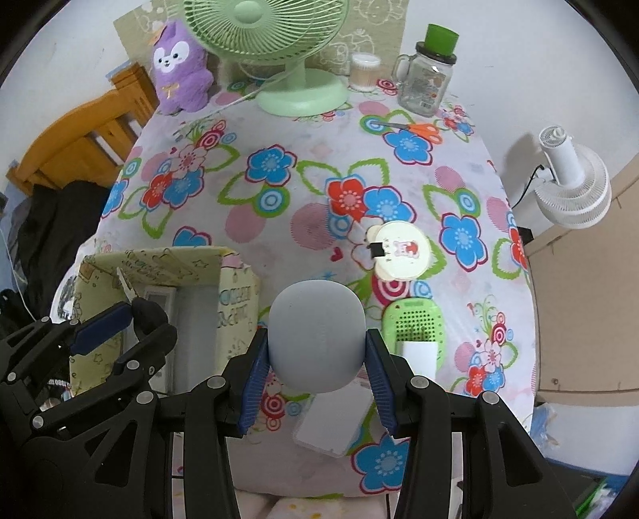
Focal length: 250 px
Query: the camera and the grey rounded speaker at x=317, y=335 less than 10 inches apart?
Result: yep
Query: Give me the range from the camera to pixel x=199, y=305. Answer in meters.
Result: 0.254 meters
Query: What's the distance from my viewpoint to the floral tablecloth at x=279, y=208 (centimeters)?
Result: 29.7 centimeters
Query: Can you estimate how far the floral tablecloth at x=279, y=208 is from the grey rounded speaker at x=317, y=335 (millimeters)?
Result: 224 millimeters
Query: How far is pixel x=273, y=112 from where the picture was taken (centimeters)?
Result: 35.4 centimeters
